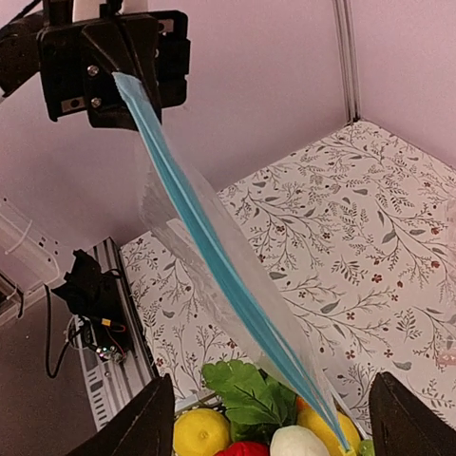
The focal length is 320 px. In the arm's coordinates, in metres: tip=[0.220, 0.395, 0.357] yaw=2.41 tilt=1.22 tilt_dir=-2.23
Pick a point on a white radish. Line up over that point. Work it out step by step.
White radish: pixel (292, 441)
Where the gripper would land: (320, 444)
Gap right in the image ≈ -0.023 m
Gap up in the image ≈ 0.005 m
Image right, in the arm's axes = (cos(yaw), sin(yaw)) = (cos(2.41), sin(2.41)) = (-0.744, 0.668)
Image up, in the arm's axes = (-sin(yaw), cos(yaw)) = (-0.668, -0.744)
Move = gap right × image right + gap up × image up = -0.023 × (-0.744, 0.668) + 0.005 × (-0.668, -0.744) = (0.014, -0.019) m
Goal = tip + move = (0.220, 0.395) + (0.014, -0.019) = (0.234, 0.376) m
Length of the move = √(0.014² + (-0.019)²) = 0.024 m
Lined up already (within 0.02 m)? 0.024 ≥ 0.02, so no
